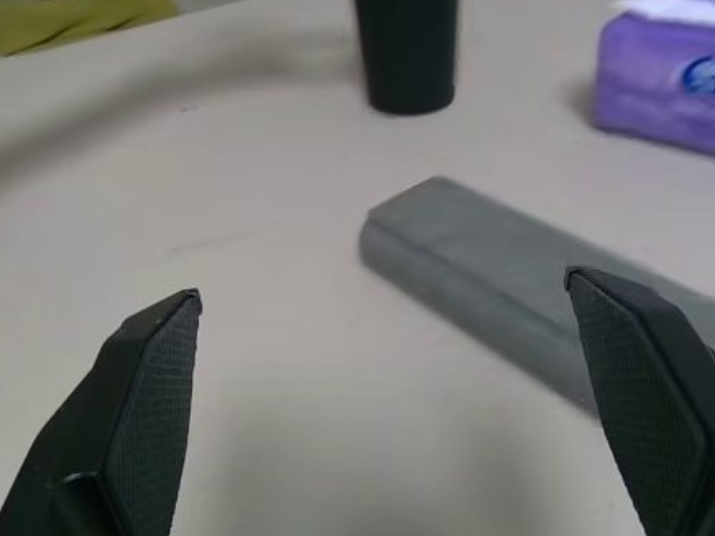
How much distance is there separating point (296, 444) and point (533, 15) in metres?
0.483

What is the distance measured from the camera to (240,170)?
399 millimetres

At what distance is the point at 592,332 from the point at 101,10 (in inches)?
38.93

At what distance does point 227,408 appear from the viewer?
24.2 centimetres

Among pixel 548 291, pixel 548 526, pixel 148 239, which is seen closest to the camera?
pixel 548 526

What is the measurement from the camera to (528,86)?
45.5cm

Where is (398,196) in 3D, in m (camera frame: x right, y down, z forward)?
(0.019, -0.033, 0.298)

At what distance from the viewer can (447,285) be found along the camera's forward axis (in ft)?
0.854

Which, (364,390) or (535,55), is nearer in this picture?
(364,390)

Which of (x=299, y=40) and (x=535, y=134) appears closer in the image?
(x=535, y=134)

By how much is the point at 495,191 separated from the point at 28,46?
0.802 metres

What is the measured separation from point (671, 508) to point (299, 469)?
5.76 inches

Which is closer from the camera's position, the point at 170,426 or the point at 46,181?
the point at 170,426

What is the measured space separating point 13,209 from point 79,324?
0.140 metres

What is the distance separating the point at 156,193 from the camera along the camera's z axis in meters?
0.385

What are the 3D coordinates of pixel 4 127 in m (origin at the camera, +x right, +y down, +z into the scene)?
(-0.277, -0.110, 0.494)

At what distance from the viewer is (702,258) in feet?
0.939

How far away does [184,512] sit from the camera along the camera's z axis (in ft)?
0.677

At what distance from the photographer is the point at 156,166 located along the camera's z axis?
414 millimetres

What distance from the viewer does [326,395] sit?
243 millimetres

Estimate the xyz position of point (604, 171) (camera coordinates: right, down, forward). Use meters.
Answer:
(0.133, -0.052, 0.353)

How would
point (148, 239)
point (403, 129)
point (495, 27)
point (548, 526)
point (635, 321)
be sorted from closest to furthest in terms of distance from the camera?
1. point (635, 321)
2. point (548, 526)
3. point (148, 239)
4. point (403, 129)
5. point (495, 27)

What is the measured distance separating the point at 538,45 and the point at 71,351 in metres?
0.416
